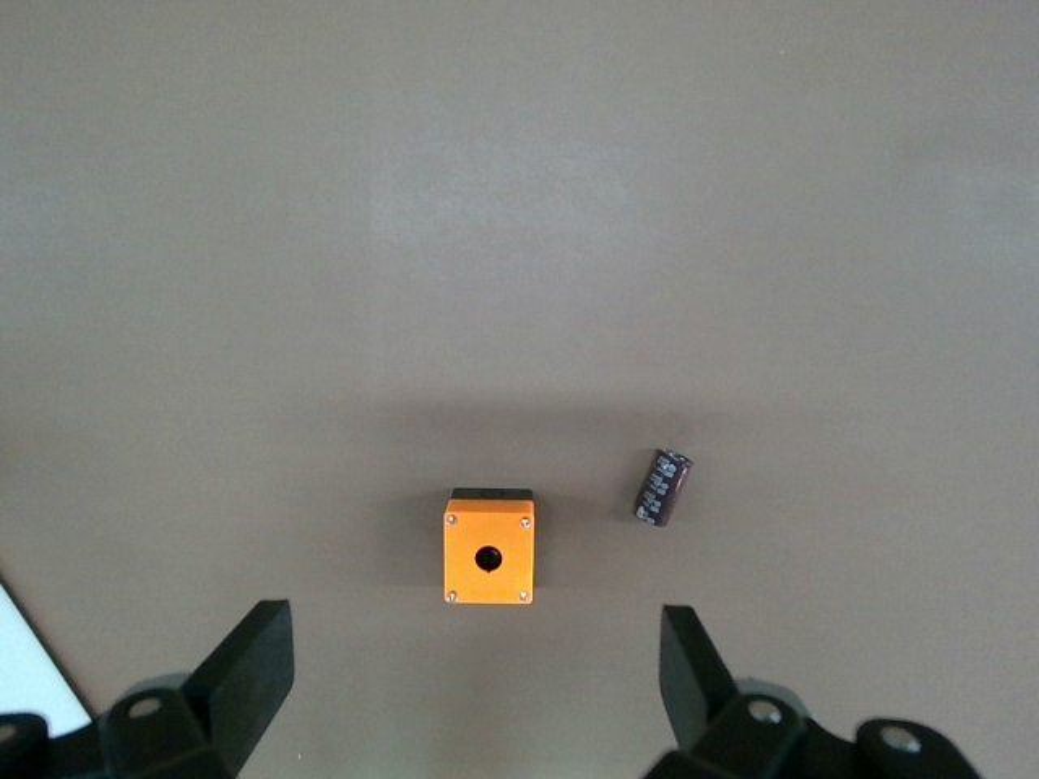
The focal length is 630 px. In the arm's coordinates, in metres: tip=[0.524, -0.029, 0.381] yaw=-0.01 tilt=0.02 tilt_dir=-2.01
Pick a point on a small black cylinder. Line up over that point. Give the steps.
Small black cylinder: pixel (661, 487)
Going straight down, the gripper lands at: (511, 401)
Gap right in the picture ≈ 0.126 m
Gap up in the picture ≈ -0.073 m
Picture right, in the arm's axes = (cos(yaw), sin(yaw)) = (cos(-0.01), sin(-0.01)) = (1.000, -0.010)
Picture up, in the arm's axes = (-sin(yaw), cos(yaw)) = (0.010, 1.000)
Move = gap right * picture right + gap up * picture up = 0.126 * (1.000, -0.010) + (-0.073) * (0.010, 1.000) = (0.125, -0.074) m
Goal = tip + move = (0.524, -0.029) + (0.125, -0.074) = (0.649, -0.103) m
Length of the move = sqrt(0.125^2 + (-0.074)^2) = 0.145 m
Lined up before the move (within 0.02 m)? 0.145 >= 0.02, so no
